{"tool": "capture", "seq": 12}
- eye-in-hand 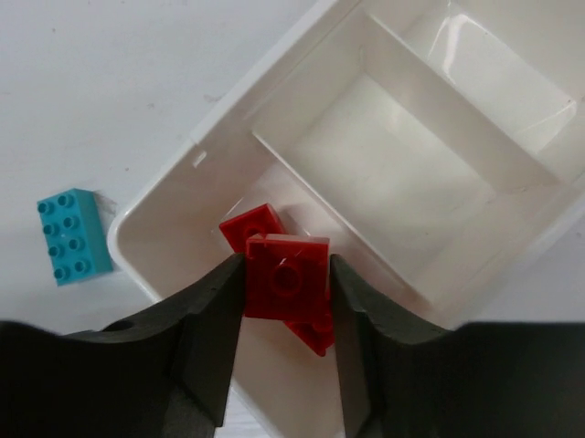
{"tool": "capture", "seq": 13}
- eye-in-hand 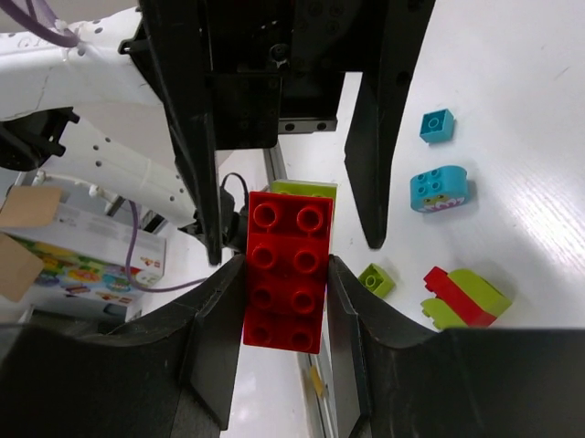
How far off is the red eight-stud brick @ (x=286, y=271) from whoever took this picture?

I'd estimate 137 mm.

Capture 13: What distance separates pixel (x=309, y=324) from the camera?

138 mm from the camera.

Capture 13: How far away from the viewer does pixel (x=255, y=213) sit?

Estimated at 133 mm.

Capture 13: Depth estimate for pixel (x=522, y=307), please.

Looks like 311 mm.

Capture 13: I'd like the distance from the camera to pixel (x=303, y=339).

Approximately 139 mm.

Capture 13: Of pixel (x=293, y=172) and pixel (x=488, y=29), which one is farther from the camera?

The more distant is pixel (x=293, y=172).

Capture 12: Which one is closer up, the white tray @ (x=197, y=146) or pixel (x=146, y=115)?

The white tray @ (x=197, y=146) is closer to the camera.

